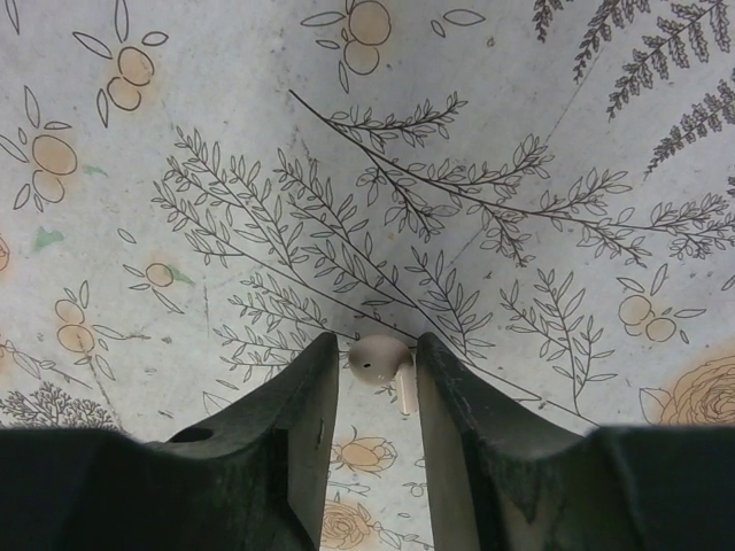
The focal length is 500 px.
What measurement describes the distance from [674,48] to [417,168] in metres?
0.065

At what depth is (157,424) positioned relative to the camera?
17.8cm

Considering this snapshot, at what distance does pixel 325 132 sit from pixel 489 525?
0.101 meters

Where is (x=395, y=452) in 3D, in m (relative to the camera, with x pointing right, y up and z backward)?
(0.010, -0.061, -0.171)

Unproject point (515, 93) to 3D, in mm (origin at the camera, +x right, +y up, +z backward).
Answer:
(36, 44, -120)

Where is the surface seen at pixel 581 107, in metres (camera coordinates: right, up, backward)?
(0.052, 0.041, -0.120)

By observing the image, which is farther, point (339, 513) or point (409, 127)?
point (339, 513)

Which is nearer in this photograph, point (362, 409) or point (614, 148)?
point (614, 148)

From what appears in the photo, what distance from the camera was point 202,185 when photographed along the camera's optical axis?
0.456 ft

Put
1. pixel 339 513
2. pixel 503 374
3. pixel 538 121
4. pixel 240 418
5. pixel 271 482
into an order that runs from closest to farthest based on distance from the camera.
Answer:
1. pixel 271 482
2. pixel 240 418
3. pixel 538 121
4. pixel 503 374
5. pixel 339 513

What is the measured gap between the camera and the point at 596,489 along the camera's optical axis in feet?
0.106

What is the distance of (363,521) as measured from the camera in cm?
18.7

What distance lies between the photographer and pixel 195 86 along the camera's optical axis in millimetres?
128

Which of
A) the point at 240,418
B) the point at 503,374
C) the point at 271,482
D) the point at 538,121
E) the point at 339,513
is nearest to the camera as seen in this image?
the point at 271,482

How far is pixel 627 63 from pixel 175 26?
109 mm

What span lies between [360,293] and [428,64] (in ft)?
0.212

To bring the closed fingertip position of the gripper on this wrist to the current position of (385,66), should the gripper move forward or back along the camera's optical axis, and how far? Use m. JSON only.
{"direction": "back", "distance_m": 0.028}

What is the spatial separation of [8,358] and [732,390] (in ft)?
0.777

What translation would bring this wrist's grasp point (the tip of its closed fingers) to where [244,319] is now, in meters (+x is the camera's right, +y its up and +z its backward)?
(-0.041, 0.006, -0.006)

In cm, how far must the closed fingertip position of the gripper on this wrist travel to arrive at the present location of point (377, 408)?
2.8

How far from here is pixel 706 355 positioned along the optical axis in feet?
0.469

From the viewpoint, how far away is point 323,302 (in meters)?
0.150

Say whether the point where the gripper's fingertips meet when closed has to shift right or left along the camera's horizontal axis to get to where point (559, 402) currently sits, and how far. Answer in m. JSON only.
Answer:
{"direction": "right", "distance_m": 0.058}

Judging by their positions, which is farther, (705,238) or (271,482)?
(705,238)

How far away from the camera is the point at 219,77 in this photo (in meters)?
0.127

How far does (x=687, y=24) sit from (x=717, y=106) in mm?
21

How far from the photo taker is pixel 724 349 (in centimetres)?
14.1
